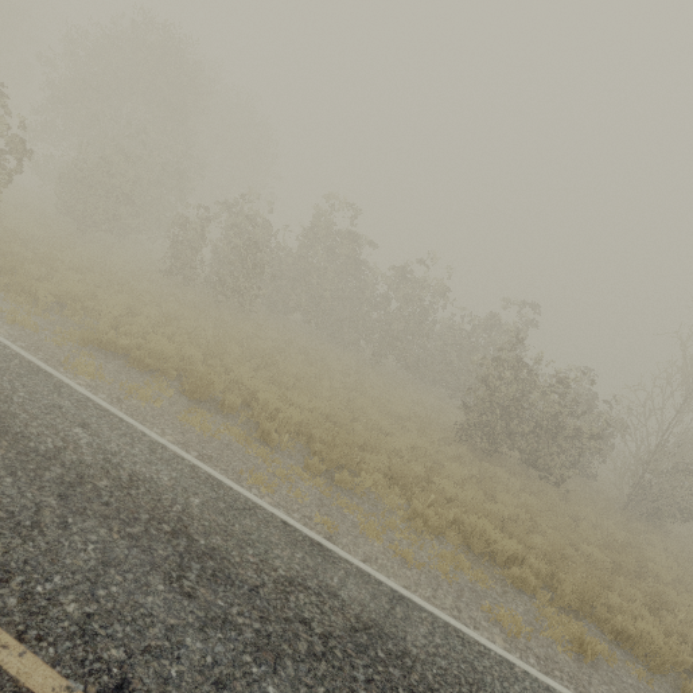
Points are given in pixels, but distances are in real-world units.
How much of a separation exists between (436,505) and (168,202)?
23.2 metres

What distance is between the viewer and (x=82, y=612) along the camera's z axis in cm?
357

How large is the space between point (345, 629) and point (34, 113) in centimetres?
3254

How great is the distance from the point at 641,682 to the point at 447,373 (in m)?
18.6

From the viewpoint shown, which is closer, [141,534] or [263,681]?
[263,681]

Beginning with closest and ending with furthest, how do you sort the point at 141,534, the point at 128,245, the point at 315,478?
the point at 141,534 → the point at 315,478 → the point at 128,245

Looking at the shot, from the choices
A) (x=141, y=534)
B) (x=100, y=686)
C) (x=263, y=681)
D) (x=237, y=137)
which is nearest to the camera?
(x=100, y=686)

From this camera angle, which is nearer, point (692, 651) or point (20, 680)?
point (20, 680)

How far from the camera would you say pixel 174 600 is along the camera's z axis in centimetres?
411

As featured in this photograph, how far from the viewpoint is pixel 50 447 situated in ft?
17.3

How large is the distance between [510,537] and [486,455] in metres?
6.09

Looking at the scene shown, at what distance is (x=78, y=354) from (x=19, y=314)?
1.83 metres

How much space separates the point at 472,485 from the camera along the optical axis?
11.9m

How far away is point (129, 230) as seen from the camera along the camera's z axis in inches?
906

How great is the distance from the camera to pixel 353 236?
21706 mm

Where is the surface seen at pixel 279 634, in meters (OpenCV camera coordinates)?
(-0.67, 2.85, 4.35)

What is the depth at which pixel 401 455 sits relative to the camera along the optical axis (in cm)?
1265

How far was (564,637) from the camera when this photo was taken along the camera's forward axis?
7482 millimetres

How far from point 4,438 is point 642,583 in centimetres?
1475

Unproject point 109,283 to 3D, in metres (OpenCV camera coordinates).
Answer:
(-8.03, -2.15, 14.39)

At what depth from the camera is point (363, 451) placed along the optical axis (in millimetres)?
11349

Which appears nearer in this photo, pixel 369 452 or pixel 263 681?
pixel 263 681

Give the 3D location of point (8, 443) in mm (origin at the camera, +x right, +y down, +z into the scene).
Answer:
(-3931, 1122, 4976)
